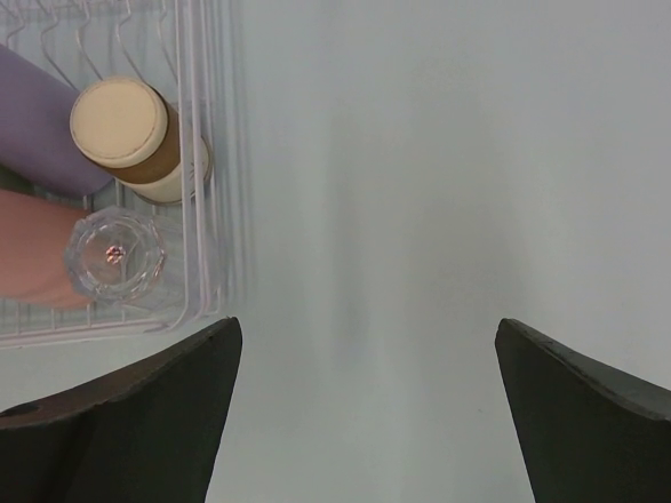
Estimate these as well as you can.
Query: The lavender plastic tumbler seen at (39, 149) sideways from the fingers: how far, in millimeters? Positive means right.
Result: -236
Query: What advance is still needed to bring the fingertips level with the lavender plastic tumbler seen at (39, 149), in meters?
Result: 0.190
